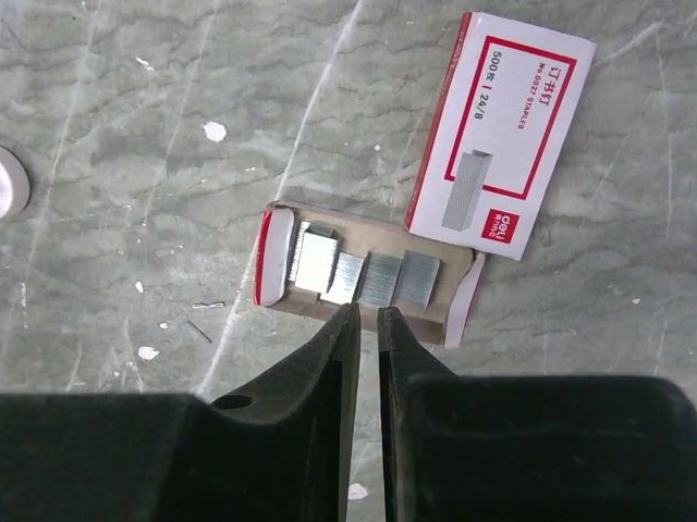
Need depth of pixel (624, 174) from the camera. ~14.9 cm.
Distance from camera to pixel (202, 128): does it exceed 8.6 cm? Yes.
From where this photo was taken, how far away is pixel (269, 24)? ~15.0 cm.
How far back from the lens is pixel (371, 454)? ~20.1 cm.
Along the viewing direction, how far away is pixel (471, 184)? ~14.5 cm.
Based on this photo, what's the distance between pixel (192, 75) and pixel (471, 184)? ~9.7 cm.
